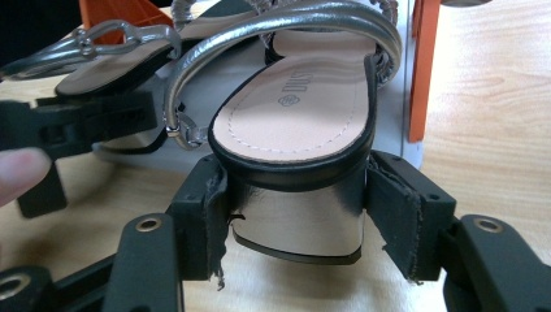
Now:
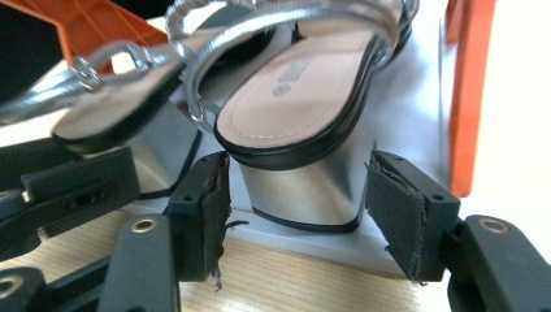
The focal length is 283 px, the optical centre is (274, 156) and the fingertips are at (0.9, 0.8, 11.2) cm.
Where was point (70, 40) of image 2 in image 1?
[89, 11]
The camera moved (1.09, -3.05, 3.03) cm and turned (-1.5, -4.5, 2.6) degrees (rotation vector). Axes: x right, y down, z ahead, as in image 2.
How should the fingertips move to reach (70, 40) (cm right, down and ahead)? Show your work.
Match in image 1: (89, 11)
Lens distortion: small
With the camera's turn undone = (89, 11) rotated by (1.5, 4.5, -2.6) degrees = (111, 16)
Disparity in x = 111 - 70 = 41 px
Pixels from centre = 111 - 274 = -163 px
Depth = (focal length · move right - pixels from centre · move ahead) / disparity = (283 · 1.09 - (-163) · 3.03) / 41 = (308.47 - (-493.89)) / 41 = 802.36 / 41 = 19.6 cm
Right of the camera ≈ -14.3 cm
Down from the camera ≈ -8.1 cm
From the fingertips = (right, down, depth) - fingertips = (-14.3, -8.1, 19.6) - (0.9, 0.8, 11.2) = (-15.2, -8.9, 8.4) cm
Between the fingers? no
